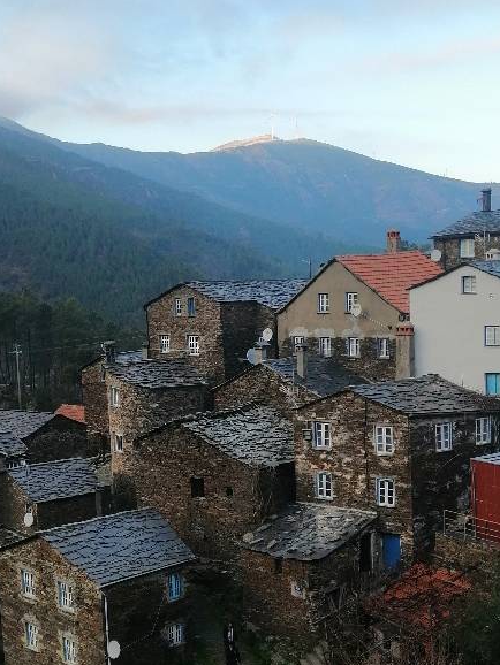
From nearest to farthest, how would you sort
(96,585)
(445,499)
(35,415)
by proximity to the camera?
(96,585), (445,499), (35,415)

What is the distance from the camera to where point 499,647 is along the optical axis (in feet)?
63.7

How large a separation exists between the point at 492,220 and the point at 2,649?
120 ft

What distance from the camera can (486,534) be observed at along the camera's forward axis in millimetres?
24723

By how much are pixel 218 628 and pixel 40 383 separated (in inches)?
1771

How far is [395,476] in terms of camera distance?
2670cm

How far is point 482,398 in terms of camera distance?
97.8 ft

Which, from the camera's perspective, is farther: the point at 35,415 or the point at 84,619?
the point at 35,415

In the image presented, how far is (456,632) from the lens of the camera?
66.2ft

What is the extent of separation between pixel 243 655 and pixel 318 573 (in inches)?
128

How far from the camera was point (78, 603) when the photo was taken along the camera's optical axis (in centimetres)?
2334

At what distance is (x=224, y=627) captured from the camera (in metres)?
26.6

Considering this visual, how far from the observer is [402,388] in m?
29.8

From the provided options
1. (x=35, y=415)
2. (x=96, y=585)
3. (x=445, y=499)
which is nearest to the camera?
(x=96, y=585)

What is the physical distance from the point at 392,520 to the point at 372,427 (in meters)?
2.73

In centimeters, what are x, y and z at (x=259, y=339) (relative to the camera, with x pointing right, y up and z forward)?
(44, -37, 4280)

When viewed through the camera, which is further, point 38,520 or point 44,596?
point 38,520

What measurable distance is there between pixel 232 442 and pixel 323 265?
12802 mm

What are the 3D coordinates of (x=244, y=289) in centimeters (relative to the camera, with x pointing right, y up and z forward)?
(-24, 198, 4482)

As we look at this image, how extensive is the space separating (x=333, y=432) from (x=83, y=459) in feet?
38.3

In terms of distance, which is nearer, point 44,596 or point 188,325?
point 44,596

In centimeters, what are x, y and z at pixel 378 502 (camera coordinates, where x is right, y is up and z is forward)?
(372, -493, 2706)

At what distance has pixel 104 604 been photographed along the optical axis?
2271 cm
